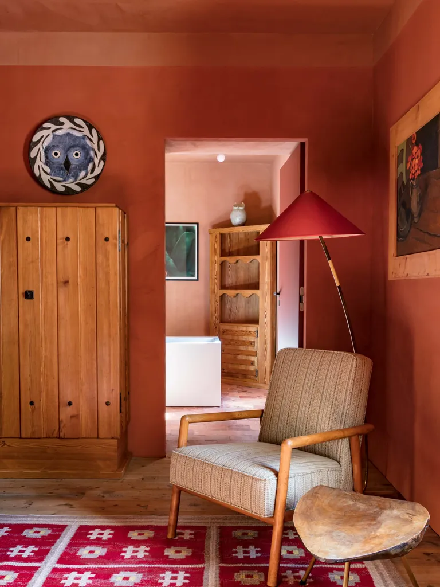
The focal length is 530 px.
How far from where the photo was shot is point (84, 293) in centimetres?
319

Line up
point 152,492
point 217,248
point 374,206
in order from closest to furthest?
point 152,492 → point 374,206 → point 217,248

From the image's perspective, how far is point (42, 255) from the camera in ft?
10.4

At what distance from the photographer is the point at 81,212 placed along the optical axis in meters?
3.17

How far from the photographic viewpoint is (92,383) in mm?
3209

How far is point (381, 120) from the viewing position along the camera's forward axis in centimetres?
336

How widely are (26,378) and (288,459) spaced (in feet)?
6.05

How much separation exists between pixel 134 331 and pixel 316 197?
157 cm

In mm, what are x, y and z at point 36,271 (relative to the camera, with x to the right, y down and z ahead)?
(-1098, -132, 3184)

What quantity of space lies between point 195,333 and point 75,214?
3.71m

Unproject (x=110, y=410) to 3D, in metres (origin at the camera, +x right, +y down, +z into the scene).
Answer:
(-0.66, 0.71, 3.21)

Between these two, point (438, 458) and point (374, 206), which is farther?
point (374, 206)

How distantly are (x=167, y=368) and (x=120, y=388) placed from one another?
1.84 metres

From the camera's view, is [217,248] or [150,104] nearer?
[150,104]

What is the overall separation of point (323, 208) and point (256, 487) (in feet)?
4.56

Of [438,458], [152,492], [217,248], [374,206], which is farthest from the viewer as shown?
[217,248]

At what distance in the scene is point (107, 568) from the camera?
2143mm

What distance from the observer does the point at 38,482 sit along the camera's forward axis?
10.3ft

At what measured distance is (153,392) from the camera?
11.8 feet

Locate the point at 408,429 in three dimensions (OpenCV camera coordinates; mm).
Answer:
(1004, 721, 2832)

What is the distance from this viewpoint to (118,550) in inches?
90.0

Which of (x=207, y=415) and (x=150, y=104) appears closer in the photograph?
(x=207, y=415)

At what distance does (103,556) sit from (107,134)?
256cm
